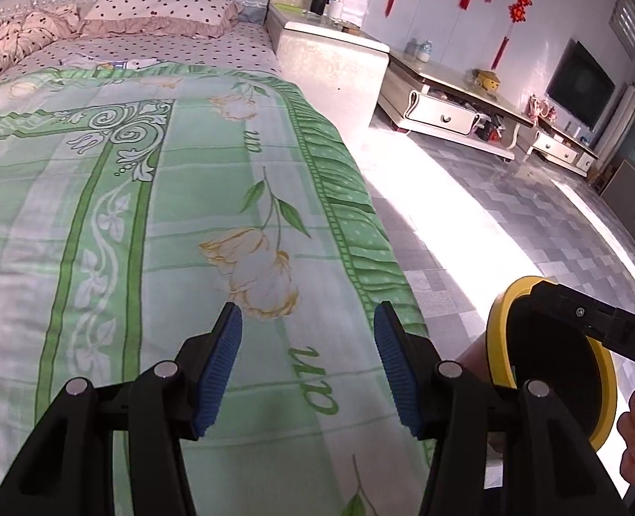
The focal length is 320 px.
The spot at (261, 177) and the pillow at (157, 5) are 1392 millimeters apart.
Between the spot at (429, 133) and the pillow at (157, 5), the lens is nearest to the pillow at (157, 5).
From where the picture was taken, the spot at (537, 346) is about 413 millimeters away.
